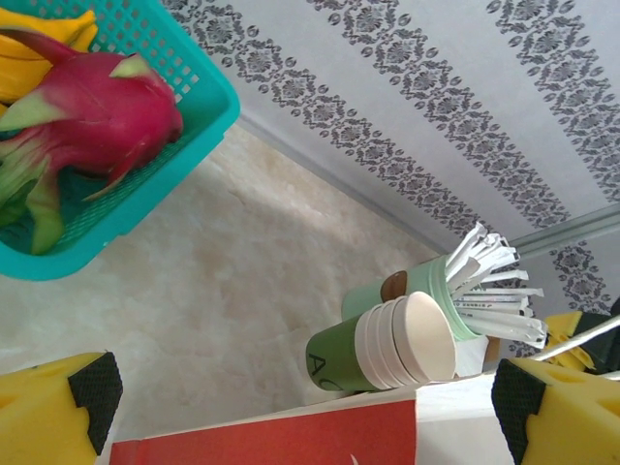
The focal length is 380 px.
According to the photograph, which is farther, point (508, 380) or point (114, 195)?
point (114, 195)

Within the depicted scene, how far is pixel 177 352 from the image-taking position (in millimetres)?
346

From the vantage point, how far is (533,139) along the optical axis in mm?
597

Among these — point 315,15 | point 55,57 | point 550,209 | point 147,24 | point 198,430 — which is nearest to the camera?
point 198,430

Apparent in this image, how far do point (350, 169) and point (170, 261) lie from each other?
0.38m

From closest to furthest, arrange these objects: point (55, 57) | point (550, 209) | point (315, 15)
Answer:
point (55, 57) → point (315, 15) → point (550, 209)

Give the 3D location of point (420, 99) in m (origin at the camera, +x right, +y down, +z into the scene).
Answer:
(0.166, -0.193, 0.536)

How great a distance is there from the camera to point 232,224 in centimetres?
44.9

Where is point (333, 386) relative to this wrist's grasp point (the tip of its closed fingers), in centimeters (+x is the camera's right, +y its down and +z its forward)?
(3.2, 12.7, 31.4)

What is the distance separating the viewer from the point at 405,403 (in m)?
0.12

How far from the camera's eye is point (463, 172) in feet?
2.19

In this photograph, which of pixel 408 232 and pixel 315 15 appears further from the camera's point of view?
pixel 408 232

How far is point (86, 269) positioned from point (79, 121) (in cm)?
12.3

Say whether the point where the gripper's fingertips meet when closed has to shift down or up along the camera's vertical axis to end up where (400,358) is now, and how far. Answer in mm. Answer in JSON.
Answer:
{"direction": "down", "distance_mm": 75}

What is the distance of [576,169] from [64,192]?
0.76m

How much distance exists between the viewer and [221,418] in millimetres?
351

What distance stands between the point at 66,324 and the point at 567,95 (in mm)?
657

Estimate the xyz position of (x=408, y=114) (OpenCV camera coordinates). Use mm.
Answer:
(154, -178, 560)

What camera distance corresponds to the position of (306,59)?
1.596ft

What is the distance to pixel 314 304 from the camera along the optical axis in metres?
0.49

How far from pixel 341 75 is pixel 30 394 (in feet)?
1.67

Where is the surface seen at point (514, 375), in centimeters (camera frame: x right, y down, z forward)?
(4.8, 3.2, 8.6)

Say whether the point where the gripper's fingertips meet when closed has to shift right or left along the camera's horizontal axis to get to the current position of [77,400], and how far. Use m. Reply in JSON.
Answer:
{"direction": "left", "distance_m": 0.048}

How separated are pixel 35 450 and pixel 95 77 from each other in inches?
10.86

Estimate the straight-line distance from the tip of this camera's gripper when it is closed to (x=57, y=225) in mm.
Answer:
234

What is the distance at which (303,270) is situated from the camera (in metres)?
0.51

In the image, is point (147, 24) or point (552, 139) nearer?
point (147, 24)
